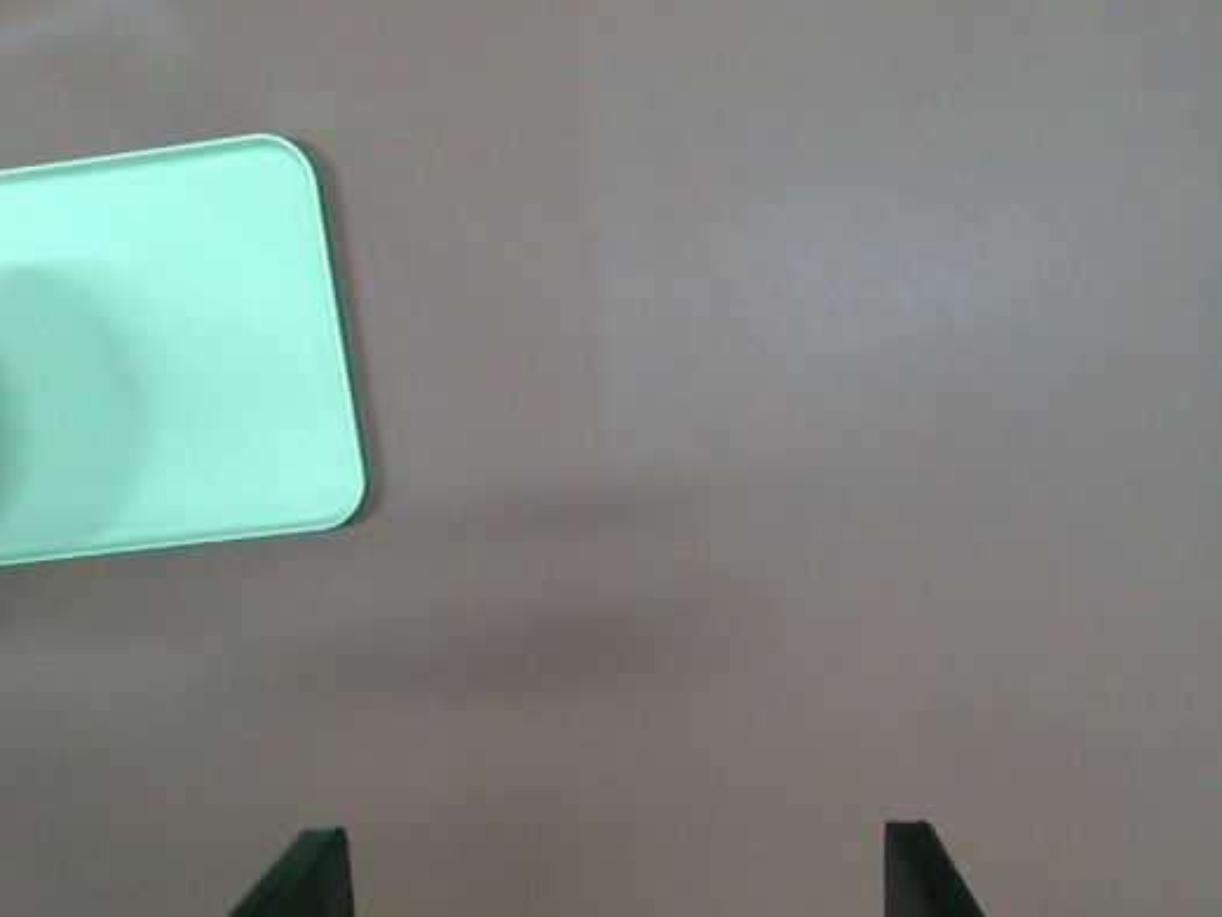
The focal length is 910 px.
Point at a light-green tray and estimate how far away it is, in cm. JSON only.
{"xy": [134, 350], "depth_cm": 62.4}
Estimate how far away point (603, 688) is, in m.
0.645
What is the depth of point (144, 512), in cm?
64.3
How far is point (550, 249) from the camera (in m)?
0.600
